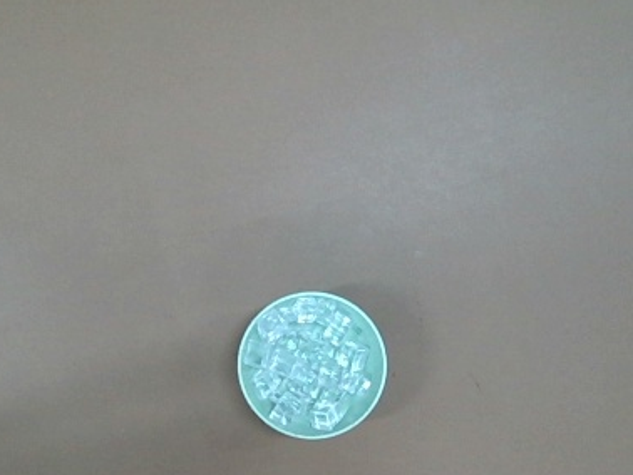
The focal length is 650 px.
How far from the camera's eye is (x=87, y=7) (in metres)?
0.64

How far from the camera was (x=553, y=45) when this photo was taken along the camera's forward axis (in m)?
0.63

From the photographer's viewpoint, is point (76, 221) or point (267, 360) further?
point (76, 221)

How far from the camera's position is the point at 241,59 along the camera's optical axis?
0.63 m

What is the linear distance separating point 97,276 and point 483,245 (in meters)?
0.38

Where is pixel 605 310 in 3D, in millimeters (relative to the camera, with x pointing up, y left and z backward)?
(-70, -277, -622)

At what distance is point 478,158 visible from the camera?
2.058 feet

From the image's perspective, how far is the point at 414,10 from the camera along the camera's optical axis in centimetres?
63.1

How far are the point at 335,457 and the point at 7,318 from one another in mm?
356

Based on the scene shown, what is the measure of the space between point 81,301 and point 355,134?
1.034ft

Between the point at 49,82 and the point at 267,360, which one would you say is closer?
the point at 267,360

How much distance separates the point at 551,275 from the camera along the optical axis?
623 mm

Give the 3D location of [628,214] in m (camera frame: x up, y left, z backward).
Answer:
(0.021, -0.296, -0.623)

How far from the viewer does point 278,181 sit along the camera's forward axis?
0.63 m

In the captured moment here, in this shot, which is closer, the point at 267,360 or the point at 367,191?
the point at 267,360

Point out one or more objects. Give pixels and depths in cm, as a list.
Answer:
- pale green bowl [313, 367]: 59.4 cm

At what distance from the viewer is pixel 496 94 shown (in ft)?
2.06

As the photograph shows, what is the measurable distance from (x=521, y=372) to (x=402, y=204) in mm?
199
